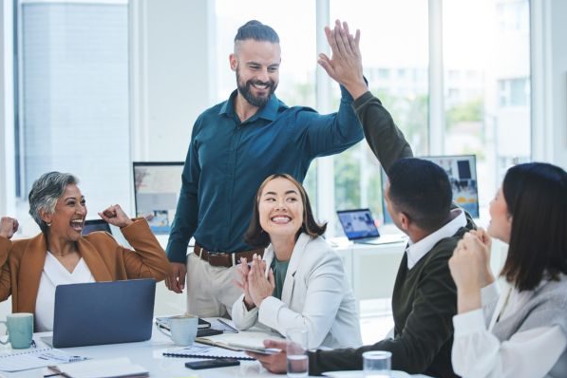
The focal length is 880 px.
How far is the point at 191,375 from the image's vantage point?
7.94ft

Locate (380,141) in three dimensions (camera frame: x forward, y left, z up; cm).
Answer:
(293, -32, 16)

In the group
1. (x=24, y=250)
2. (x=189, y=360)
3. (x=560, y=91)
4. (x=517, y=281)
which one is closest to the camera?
(x=517, y=281)

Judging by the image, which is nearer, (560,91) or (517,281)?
(517,281)

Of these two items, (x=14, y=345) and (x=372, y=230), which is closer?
(x=14, y=345)

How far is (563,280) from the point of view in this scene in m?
2.12

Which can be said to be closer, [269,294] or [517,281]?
[517,281]

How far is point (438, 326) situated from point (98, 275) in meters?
1.48

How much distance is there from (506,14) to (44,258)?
215 inches

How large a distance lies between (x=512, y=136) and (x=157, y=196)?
346 centimetres

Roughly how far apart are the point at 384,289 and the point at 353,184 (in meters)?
1.17

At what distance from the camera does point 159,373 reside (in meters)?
2.46

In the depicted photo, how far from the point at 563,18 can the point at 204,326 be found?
17.9ft

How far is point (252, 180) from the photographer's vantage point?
3615 millimetres

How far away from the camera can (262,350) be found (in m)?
2.43

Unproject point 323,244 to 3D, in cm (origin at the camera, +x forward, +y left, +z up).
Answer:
(304, -14, -19)

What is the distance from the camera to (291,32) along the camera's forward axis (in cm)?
692

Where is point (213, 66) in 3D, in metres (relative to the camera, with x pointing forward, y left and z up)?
(6.62, 0.53, 0.93)

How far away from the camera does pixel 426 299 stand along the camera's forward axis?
2.41 meters

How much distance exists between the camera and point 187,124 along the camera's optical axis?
625 cm

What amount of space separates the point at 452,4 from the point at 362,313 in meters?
2.70

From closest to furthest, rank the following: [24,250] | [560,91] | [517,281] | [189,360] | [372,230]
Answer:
[517,281]
[189,360]
[24,250]
[372,230]
[560,91]

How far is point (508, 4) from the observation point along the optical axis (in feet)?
25.0
